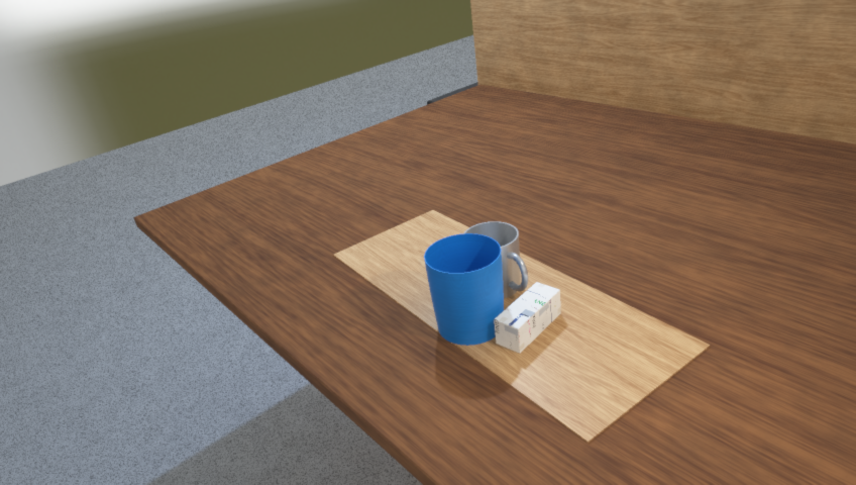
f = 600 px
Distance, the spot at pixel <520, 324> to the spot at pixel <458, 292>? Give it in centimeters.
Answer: 9
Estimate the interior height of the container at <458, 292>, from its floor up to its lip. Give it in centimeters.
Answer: 12
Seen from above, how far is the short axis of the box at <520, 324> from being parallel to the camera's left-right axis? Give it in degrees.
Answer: 46
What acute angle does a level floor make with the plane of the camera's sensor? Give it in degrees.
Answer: 61
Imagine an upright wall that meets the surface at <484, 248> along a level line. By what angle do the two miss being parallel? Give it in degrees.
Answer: 1
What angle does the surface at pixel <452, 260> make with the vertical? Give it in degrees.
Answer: 1
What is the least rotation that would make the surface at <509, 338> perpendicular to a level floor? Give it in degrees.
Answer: 0
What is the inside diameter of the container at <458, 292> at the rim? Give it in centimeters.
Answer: 10
